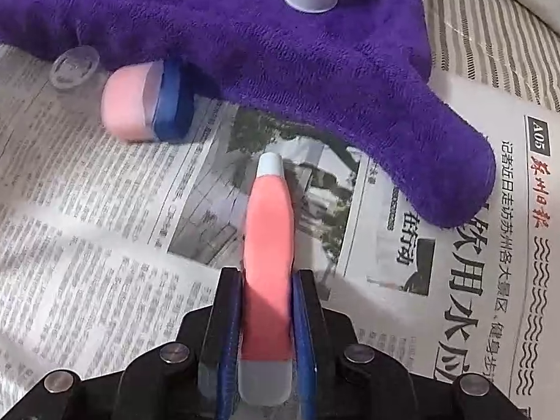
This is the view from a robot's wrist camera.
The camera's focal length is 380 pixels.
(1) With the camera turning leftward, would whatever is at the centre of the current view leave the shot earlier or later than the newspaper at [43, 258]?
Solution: earlier
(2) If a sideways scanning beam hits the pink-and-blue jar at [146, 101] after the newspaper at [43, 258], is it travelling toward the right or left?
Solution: right
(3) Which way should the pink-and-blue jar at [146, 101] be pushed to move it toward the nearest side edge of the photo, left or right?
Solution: left
